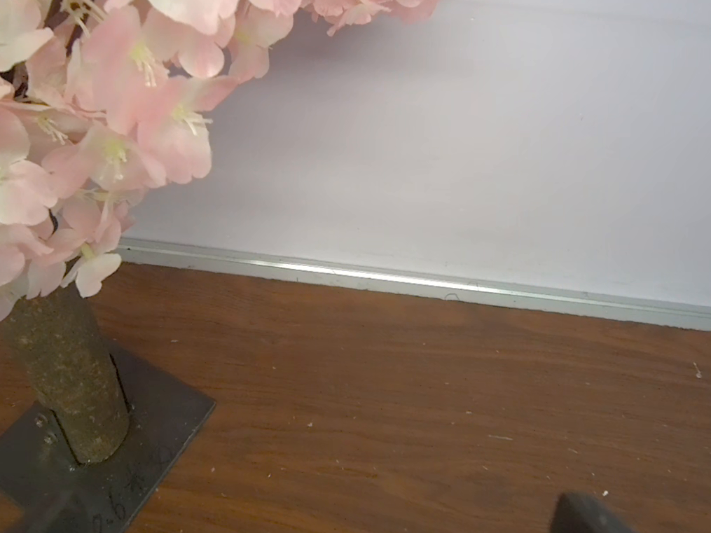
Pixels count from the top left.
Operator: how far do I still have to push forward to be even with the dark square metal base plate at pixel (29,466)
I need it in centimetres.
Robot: 19.1
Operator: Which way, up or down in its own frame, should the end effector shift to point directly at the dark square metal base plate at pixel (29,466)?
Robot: down
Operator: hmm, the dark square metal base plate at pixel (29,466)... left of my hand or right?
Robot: left
